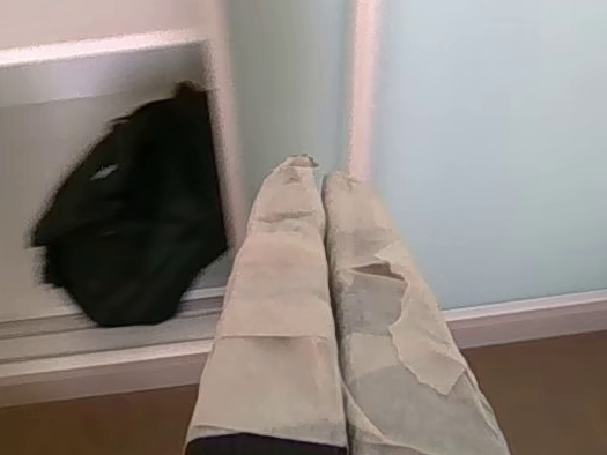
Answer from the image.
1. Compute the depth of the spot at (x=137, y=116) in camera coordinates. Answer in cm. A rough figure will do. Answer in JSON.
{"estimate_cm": 106}
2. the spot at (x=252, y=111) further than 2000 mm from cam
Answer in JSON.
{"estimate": false}
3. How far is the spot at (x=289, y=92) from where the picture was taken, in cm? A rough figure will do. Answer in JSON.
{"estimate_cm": 78}
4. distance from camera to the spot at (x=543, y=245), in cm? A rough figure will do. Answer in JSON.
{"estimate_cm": 100}
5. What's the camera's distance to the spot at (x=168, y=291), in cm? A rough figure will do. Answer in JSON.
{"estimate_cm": 99}
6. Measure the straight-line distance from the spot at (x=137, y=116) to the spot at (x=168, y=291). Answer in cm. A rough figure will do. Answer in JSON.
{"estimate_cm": 26}
